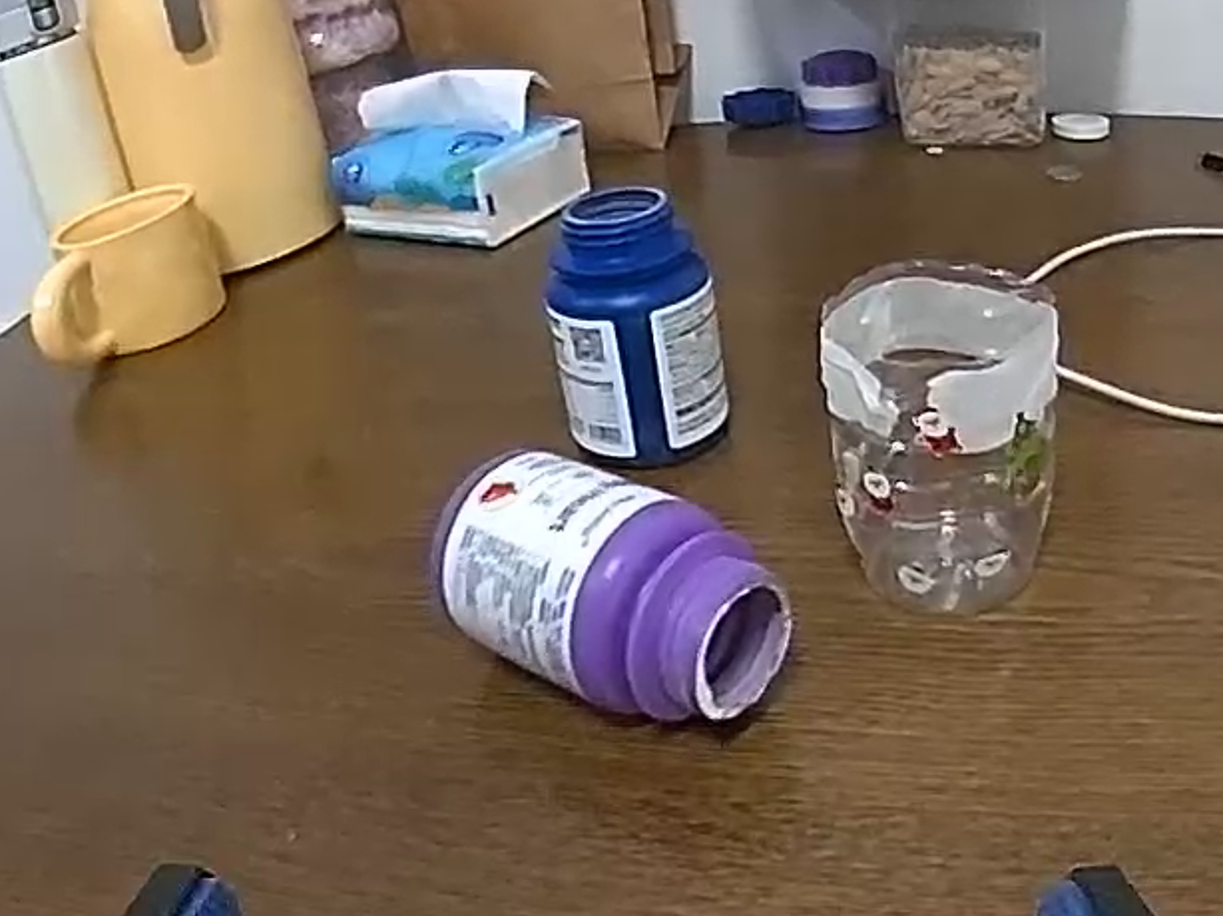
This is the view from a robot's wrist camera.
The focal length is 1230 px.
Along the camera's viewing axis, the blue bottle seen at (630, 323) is 43.3cm out.
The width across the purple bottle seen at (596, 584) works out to 5.9cm.
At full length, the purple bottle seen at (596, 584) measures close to 10.7cm.
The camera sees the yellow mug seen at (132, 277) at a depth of 65.2cm.
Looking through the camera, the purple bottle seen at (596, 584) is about 32.0cm away.
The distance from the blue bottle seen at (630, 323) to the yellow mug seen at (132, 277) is 37.0cm.
